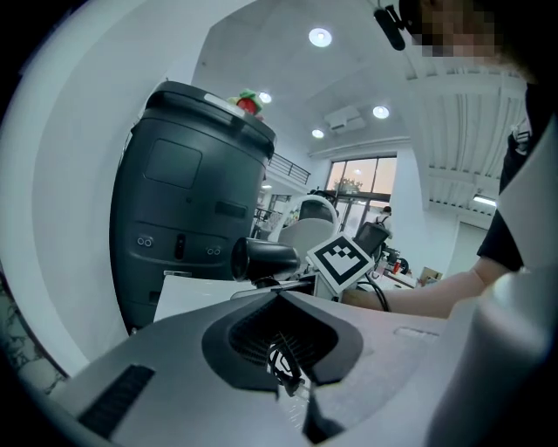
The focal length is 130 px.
Estimate the camera's range to the tall dark grey drum near column 187, row 202.
[a] 0.67 m
[b] 0.36 m
[c] 1.24 m
Answer: b
Quick one: depth of the spot at pixel column 275, row 207?
[a] 9.98 m
[b] 6.41 m
Answer: b
Judging by depth only, is the spot at pixel column 382, row 236 nearer to the viewer than the spot at pixel column 282, row 158?
[a] Yes
[b] No
Answer: a
How far apart are the spot at pixel column 323, row 108 and the spot at pixel column 382, row 236 in real space, point to point?
[a] 9.26 m
[b] 4.85 m
[c] 2.54 m
[d] 1.33 m
Answer: b
Tell me the distance from the camera to the spot at pixel column 323, row 108.
[a] 3.66 m
[b] 7.55 m
Answer: a
Need depth of the spot at pixel column 193, row 224 from the camera.
[a] 0.08 m
[b] 0.23 m
[c] 0.13 m
[d] 0.39 m
Answer: d
camera distance: the spot at pixel column 307, row 205 less than the spot at pixel column 350, row 158?
[a] Yes
[b] No
Answer: a
